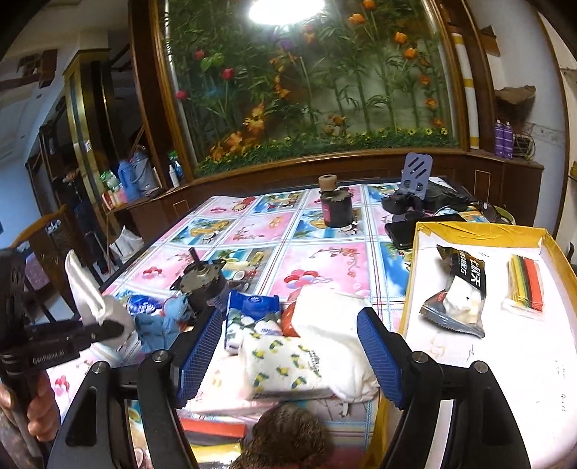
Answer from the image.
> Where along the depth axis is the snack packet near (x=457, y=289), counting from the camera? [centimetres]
Estimated at 17 cm.
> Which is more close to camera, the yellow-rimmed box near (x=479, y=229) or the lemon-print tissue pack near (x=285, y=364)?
Going with the lemon-print tissue pack.
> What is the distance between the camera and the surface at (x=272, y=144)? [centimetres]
Close to 136 cm.
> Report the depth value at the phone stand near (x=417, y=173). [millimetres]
Looks like 349 mm.
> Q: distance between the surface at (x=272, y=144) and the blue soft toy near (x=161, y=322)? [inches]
My estimate is 52 in.
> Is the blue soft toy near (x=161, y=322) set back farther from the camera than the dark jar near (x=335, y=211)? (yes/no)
No.
